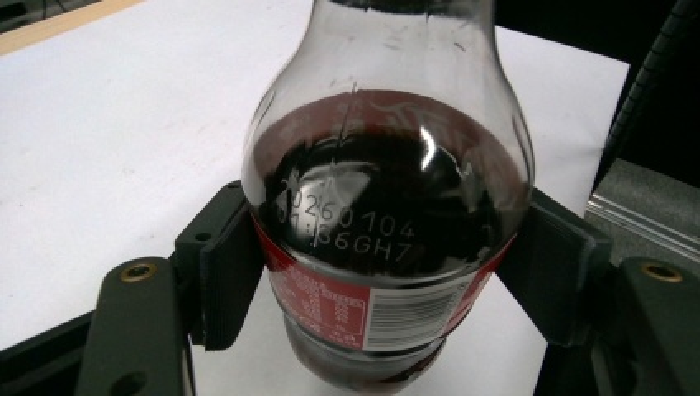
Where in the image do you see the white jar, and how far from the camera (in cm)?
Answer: I don't see the white jar anywhere in the frame.
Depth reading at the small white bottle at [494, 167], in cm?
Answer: There isn't a small white bottle in this view.
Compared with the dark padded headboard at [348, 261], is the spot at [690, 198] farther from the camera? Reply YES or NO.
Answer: This image doesn't seem to have a dark padded headboard in it.
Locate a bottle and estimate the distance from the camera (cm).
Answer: [388, 205], 6.8 cm
